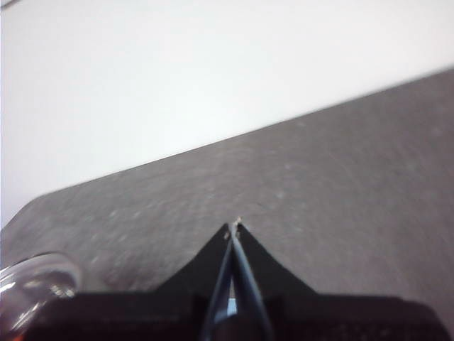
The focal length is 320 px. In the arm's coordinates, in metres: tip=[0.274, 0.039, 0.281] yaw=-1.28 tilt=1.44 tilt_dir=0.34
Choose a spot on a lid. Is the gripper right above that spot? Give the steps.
Lid: pixel (32, 281)
Where the gripper would land: below the picture
Offset right in the picture ≈ -0.346 m
Offset up in the picture ≈ 0.204 m
Picture right, in the arm's axes = (cos(yaw), sin(yaw)) = (cos(-1.28), sin(-1.28)) = (0.287, -0.958)
Picture up, in the arm's axes = (-sin(yaw), cos(yaw)) = (0.958, 0.287)
Move = offset right × picture right + offset up × picture up = -0.346 × (0.287, -0.958) + 0.204 × (0.958, 0.287) = (0.096, 0.390) m
New position = tip + move = (0.274, 0.039) + (0.096, 0.390) = (0.370, 0.429) m
Length of the move = √(0.096² + 0.390²) = 0.402 m
Lined up (within 0.02 m)? 0.402 ≥ 0.02, so no
